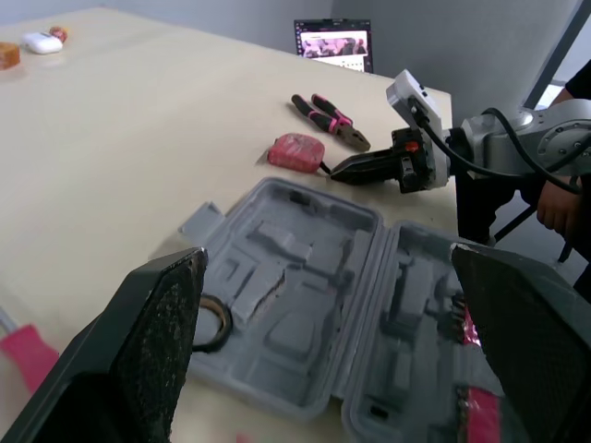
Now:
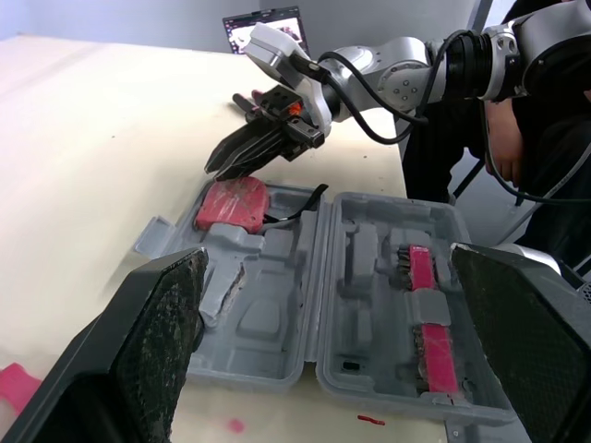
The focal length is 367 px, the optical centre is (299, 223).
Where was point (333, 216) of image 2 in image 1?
[389, 242]
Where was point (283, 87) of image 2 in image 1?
moved
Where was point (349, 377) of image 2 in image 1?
[376, 425]
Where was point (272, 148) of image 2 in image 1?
moved
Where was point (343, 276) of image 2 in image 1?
[388, 309]
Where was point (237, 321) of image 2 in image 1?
[267, 330]
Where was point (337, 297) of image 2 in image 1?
[378, 331]
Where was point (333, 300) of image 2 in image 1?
[374, 333]
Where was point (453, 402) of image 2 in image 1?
out of view
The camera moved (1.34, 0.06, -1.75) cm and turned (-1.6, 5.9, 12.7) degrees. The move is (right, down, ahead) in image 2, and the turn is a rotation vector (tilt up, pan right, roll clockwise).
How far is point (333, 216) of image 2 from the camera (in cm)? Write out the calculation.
Same point in image 1: (389, 242)
Lens distortion: small
Without the rotation = (389, 242) rotated by (1.6, -5.9, -12.7) degrees = (351, 216)
Disparity in x = 351 - 333 = 18 px
Pixels from centre = 351 - 299 = 52 px
Depth = (focal length × move right - pixels from centre × move ahead) / disparity = (367 × 1.34 - 52 × (-1.75)) / 18 = (491.78 - (-91)) / 18 = 582.78 / 18 = 32.4 cm
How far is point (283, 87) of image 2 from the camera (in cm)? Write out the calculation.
Same point in image 1: it moved, so can't triangulate
Estimated depth ≈ 30.6 cm
